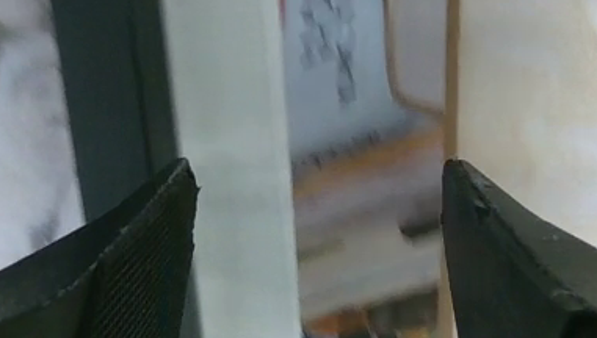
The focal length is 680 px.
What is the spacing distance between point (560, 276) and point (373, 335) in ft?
0.34

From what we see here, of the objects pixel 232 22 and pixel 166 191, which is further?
pixel 232 22

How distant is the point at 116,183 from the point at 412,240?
2.94 inches

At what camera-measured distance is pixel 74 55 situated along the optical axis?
159 millimetres

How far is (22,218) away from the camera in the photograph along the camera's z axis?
20.2cm

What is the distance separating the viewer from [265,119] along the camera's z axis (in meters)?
0.17

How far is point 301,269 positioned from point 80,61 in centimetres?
7.8

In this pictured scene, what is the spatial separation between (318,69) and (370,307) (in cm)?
6.5

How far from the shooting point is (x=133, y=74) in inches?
6.14

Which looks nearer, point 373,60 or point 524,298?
point 524,298

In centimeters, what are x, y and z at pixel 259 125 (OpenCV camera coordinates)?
(-1.0, -1.1, 17.3)

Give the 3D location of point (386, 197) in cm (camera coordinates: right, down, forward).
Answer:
(2.2, 0.7, 17.1)

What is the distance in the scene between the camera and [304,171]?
17.4 cm

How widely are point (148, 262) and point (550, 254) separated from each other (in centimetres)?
6.2

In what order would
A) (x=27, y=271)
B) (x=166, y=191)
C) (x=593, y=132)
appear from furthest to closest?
(x=593, y=132) > (x=166, y=191) > (x=27, y=271)

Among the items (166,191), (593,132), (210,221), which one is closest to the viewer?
(166,191)

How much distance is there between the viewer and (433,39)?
0.15 metres

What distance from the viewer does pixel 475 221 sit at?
0.392ft

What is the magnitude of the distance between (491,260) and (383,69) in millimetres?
65

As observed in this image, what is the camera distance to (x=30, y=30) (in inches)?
7.11

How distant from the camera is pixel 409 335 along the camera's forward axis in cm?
18.3

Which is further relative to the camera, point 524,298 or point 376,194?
point 376,194

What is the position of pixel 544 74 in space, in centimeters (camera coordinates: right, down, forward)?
(5.7, -2.2, 15.2)
